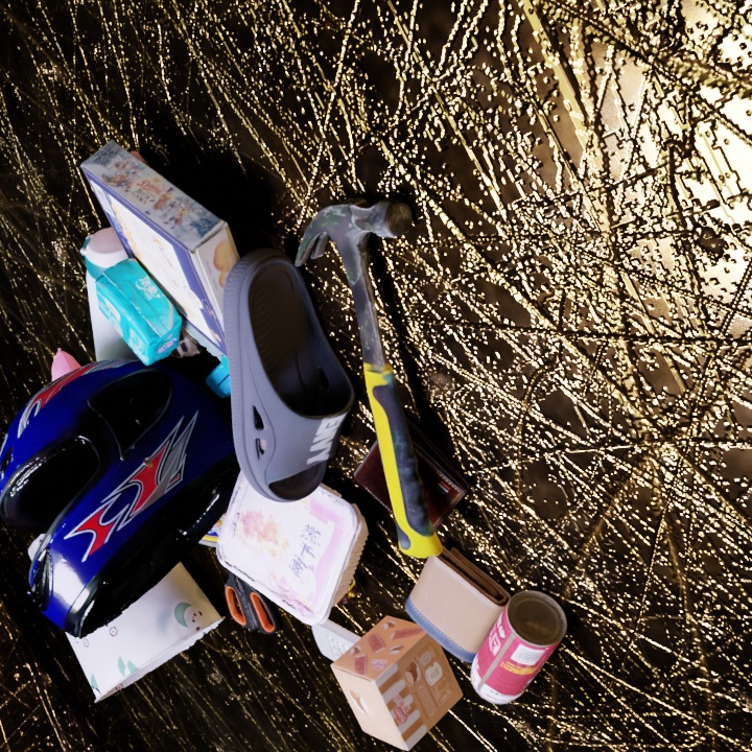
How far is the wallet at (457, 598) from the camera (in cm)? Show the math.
Edge pixels: (418, 577), (490, 628)
Physical span ≈ 8.6 cm
Apparent span = √((490 - 418)² + (628 - 577)²) = 88 px
Focal length ≈ 960 px
Distance = focal length · physical span / apparent span = 960 · 8.6 / 88 = 93.8 cm
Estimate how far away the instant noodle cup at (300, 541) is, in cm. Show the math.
Edge pixels: (230, 498), (352, 581)
Physical span ≈ 15.9 cm
Apparent span = √((352 - 230)² + (581 - 498)²) = 148 px
Distance = focal length · physical span / apparent span = 960 · 15.9 / 148 = 103.1 cm
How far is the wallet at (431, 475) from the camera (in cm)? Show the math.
Edge pixels: (371, 444), (450, 513)
Physical span ≈ 9.9 cm
Apparent span = √((450 - 371)² + (513 - 444)²) = 105 px
Distance = focal length · physical span / apparent span = 960 · 9.9 / 105 = 90.5 cm
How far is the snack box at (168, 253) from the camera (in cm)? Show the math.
Edge pixels: (81, 163), (225, 350)
Physical span ≈ 22.9 cm
Apparent span = √((225 - 81)² + (350 - 163)²) = 236 px
Distance = focal length · physical span / apparent span = 960 · 22.9 / 236 = 93.2 cm
